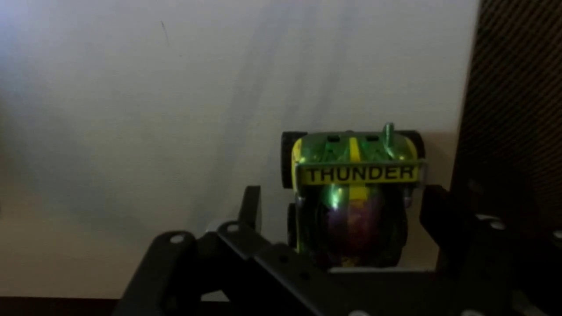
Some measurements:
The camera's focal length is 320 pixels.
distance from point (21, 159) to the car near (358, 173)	0.19 m
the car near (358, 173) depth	0.13 m
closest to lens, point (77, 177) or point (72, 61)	point (72, 61)
